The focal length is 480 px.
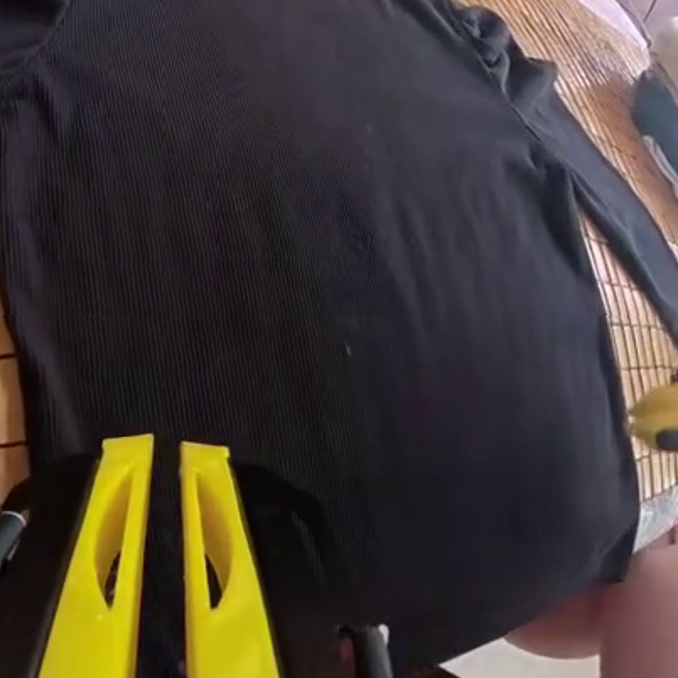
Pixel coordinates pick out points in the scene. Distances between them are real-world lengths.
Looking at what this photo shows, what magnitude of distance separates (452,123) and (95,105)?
0.286 m

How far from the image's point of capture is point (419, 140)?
36.7 cm

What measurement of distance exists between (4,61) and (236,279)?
19.4 cm

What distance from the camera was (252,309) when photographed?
0.826ft

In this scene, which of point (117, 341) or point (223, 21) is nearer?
point (117, 341)

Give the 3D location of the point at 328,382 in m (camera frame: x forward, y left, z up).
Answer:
(0.265, 0.006, -0.023)

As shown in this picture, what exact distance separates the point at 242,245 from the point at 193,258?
0.030 meters

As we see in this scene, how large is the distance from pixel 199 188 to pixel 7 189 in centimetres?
10.3

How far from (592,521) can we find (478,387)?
0.171 m

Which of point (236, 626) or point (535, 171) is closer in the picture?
point (236, 626)

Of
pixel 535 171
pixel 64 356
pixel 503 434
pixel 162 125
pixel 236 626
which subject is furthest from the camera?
pixel 535 171

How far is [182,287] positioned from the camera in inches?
9.23

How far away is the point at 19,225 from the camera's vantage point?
19.7 cm

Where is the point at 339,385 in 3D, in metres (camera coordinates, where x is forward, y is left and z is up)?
(0.268, -0.001, -0.025)

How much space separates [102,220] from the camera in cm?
22.0

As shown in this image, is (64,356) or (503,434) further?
(503,434)

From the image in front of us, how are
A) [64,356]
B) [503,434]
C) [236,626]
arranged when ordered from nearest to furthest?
1. [236,626]
2. [64,356]
3. [503,434]

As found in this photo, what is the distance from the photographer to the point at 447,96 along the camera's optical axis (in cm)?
41.1

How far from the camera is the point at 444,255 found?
34.1 centimetres

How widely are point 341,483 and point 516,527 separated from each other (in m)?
0.150

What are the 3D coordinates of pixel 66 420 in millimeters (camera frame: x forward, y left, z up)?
(186, 120, -34)

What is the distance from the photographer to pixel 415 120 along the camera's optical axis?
0.374 metres

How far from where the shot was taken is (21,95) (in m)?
0.214
